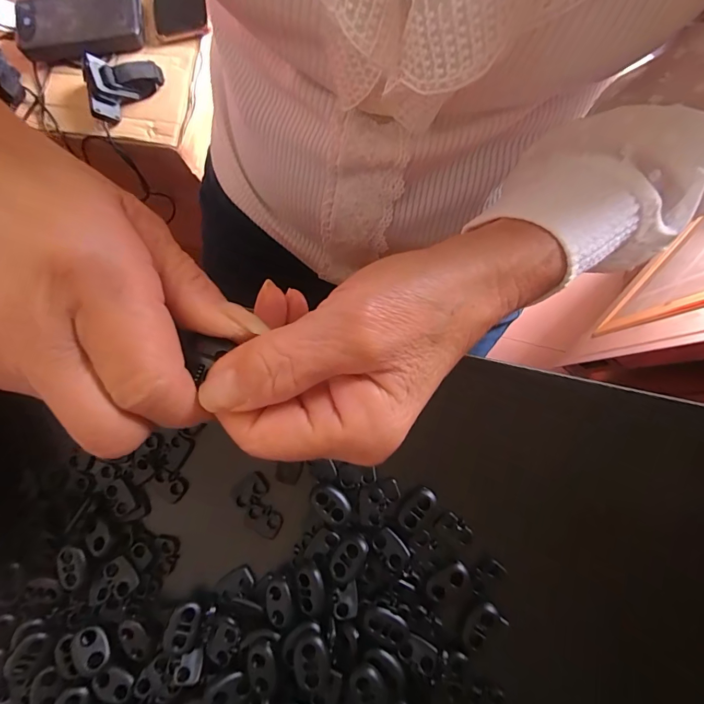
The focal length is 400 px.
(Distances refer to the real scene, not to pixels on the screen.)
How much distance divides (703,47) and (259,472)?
29.2 centimetres

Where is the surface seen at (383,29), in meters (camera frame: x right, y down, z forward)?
(0.012, -0.126, 0.156)

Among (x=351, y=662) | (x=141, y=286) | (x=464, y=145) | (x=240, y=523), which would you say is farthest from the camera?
(x=464, y=145)

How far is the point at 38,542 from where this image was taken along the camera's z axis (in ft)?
0.648

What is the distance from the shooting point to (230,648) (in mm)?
182

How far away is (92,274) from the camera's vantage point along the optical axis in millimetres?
109

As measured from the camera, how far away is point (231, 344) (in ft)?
0.474

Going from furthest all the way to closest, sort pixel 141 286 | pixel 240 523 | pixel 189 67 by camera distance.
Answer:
1. pixel 189 67
2. pixel 240 523
3. pixel 141 286

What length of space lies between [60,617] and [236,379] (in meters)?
0.170

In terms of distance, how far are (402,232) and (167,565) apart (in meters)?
0.246

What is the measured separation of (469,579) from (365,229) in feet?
0.728

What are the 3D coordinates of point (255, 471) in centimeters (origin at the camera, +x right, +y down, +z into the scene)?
(-4.8, 5.9, 19.9)

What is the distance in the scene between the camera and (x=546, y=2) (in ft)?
0.512

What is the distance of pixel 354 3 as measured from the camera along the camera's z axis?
0.489ft

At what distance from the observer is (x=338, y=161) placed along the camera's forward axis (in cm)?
25.0

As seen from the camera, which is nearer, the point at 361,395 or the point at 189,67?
the point at 361,395

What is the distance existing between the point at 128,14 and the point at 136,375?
633 mm

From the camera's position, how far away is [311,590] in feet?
0.593

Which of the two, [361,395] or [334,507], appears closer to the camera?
[361,395]

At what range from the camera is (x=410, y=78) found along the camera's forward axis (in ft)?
0.560

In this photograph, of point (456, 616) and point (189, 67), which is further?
point (189, 67)

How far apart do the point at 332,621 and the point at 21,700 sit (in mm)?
152

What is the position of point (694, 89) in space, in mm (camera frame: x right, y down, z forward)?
(153, -117, 179)
